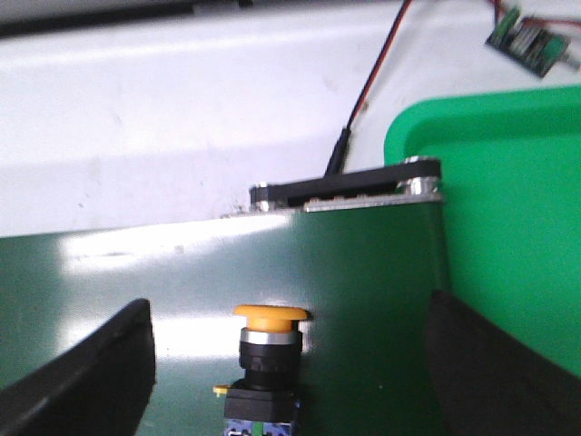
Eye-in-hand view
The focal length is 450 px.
Could you estimate how far the button at column 270, row 359 is from the camera? Tell me briefly.
Its depth is about 0.220 meters.
How far does pixel column 413, row 208 lie from the point of view of this shot? Tell me briefly.
Somewhere near 0.250 meters.
Give an estimate of the distance between the button at column 270, row 359 and pixel column 446, row 402. Tell me briefly.
0.129 meters
